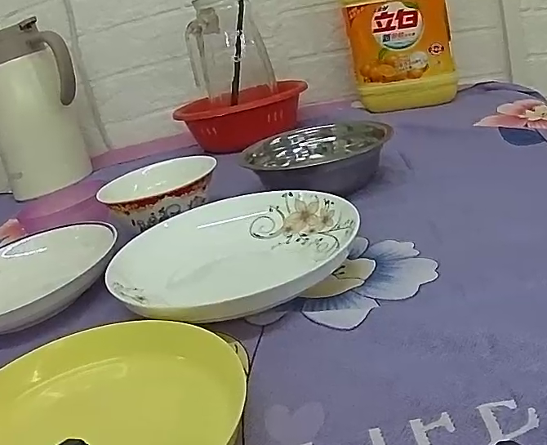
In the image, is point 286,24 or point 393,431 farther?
point 286,24

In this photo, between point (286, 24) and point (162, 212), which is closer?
point (162, 212)

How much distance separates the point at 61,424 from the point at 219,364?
93mm

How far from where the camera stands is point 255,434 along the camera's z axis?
265mm

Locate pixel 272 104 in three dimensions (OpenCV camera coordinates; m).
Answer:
(-0.002, -0.150, 0.762)

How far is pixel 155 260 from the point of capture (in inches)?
17.63

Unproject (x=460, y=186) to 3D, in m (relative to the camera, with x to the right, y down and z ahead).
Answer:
(0.157, -0.033, 0.499)

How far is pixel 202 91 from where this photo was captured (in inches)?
36.77

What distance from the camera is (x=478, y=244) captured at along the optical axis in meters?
0.39

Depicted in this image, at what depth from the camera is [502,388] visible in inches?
9.95

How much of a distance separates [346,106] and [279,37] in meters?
0.15

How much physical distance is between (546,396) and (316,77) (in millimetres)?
752

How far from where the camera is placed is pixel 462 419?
0.24 meters

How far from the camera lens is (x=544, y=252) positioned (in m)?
0.36

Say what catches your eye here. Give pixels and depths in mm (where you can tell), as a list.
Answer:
- plain white plate (21, 277): 504 mm
- patterned bowl (157, 191)
- flowered white plate (233, 256): 457 mm
- steel bowl (317, 154)

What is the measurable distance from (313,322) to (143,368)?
0.10m

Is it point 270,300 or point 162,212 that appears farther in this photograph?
point 162,212

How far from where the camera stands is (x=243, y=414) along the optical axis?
0.922 ft
